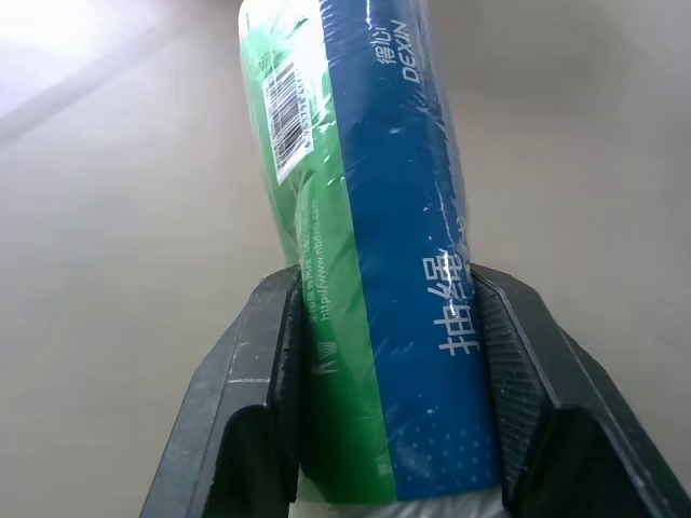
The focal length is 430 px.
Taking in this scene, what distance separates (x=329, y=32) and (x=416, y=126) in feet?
0.090

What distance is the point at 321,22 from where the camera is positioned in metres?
0.089

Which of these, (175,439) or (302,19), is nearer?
(175,439)

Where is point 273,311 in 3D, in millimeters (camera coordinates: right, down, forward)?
(-13, 9, 74)

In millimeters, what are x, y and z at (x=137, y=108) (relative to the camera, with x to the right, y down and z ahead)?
(-91, -65, 183)

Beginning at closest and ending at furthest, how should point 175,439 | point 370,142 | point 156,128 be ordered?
point 175,439 < point 370,142 < point 156,128

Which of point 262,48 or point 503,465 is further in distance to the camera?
point 262,48

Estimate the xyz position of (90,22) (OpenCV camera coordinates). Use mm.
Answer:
(-124, -114, 202)

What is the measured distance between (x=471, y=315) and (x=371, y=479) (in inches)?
1.29

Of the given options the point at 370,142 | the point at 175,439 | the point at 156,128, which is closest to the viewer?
the point at 175,439

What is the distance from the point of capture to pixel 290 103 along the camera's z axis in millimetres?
91

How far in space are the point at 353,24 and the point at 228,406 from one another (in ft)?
0.253

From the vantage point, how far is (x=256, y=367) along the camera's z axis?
0.064 metres

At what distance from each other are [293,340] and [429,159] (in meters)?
0.043

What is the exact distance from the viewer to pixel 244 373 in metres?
0.063

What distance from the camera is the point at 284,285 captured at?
81 millimetres

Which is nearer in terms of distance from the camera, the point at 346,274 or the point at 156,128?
the point at 346,274

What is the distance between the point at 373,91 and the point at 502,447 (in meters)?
0.069

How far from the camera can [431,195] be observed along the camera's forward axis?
3.19 inches

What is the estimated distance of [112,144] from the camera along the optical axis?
0.568 feet

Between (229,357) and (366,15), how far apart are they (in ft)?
0.243

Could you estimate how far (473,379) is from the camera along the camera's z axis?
73 mm

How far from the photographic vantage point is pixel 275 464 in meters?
0.064
